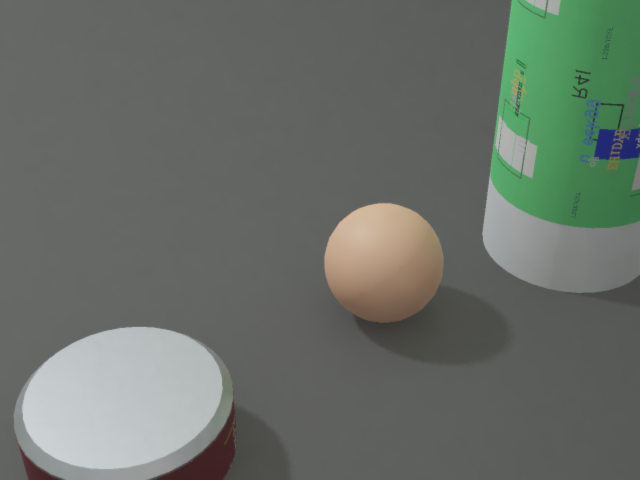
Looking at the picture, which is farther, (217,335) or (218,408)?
(217,335)

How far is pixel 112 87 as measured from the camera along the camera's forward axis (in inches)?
25.65

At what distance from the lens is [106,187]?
54.4cm

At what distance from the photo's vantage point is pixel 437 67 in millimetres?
678

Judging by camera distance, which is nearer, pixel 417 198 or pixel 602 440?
pixel 602 440

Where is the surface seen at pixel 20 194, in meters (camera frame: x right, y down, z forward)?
(-0.176, -0.027, 0.537)

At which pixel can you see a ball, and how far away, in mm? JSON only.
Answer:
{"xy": [383, 262], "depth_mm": 408}

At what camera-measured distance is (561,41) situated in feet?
1.295

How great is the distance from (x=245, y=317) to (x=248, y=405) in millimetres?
59

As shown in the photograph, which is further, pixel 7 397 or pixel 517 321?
pixel 517 321

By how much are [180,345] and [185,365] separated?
1.2cm

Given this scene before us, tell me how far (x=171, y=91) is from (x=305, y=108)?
0.324ft

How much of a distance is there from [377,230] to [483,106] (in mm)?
248

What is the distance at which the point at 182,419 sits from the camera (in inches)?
13.60

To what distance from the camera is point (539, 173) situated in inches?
17.08

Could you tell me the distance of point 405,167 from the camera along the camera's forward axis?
56.2 centimetres

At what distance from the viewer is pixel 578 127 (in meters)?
0.411

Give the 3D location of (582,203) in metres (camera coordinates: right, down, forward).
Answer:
(0.124, -0.017, 0.432)
